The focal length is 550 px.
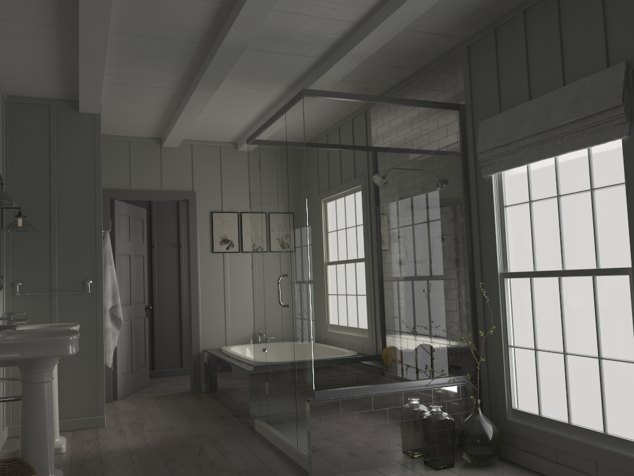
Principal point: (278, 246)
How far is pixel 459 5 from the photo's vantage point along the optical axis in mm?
3291

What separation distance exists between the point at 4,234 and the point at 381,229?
294 cm

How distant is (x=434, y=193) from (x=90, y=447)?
10.1ft

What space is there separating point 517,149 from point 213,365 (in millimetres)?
3583

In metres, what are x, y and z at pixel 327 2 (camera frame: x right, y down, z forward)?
(0.29, -1.43, 3.19)

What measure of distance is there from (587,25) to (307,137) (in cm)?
162

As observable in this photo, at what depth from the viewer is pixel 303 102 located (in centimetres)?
342

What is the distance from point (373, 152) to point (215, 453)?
2306 mm

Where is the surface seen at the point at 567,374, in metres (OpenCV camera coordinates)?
(1.60, 0.71, 3.03)

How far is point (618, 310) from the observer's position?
274 centimetres

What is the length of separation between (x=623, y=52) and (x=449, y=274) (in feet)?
5.31

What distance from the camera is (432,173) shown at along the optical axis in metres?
3.71

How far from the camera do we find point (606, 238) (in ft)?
9.31

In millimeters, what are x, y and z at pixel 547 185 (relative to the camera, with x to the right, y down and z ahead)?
(1568, -359, 3189)

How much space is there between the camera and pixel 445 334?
3651 mm

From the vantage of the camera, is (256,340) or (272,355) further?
(256,340)

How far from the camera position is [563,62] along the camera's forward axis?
3023mm

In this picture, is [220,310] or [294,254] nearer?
[294,254]

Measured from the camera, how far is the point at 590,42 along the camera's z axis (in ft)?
9.38

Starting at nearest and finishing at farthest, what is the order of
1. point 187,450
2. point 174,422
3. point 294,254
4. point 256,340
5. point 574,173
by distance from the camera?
1. point 574,173
2. point 294,254
3. point 187,450
4. point 256,340
5. point 174,422

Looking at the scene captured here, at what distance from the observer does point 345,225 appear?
3.46 m

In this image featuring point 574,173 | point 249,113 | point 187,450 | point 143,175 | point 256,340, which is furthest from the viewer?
point 143,175

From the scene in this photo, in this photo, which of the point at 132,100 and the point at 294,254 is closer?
the point at 294,254
